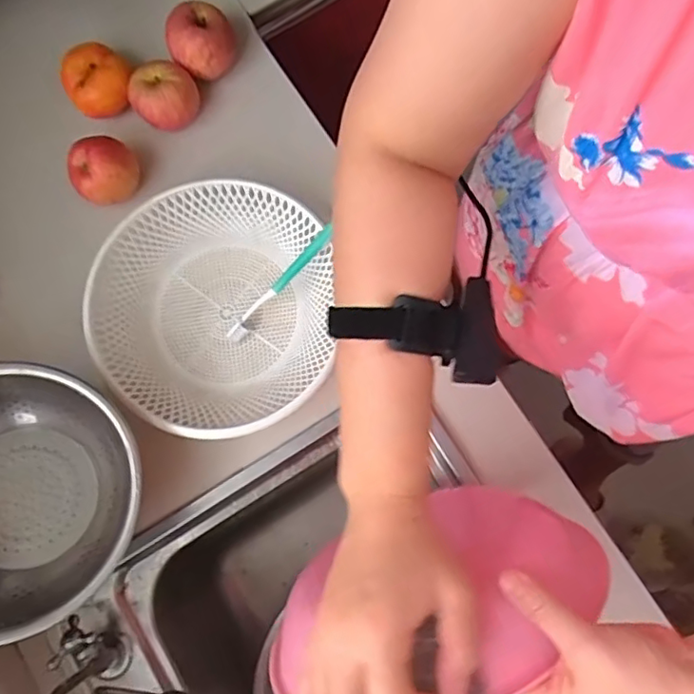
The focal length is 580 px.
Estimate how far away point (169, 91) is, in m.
0.627
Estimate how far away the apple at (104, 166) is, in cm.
62.9
